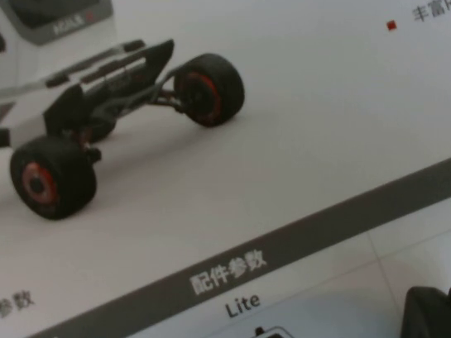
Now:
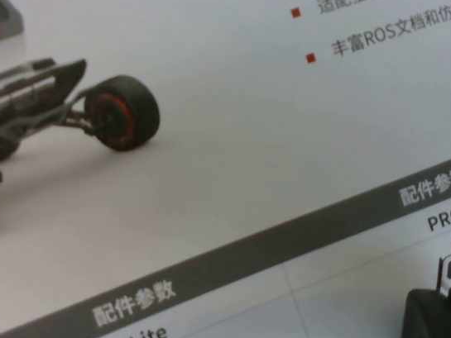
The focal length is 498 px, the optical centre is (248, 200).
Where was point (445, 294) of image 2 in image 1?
on the gripper
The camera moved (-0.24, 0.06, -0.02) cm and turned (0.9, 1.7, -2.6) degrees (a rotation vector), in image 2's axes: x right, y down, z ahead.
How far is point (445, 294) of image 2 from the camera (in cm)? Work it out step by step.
Same point in image 1: it moves with the camera, so can't triangulate
Depth: about 11.4 cm
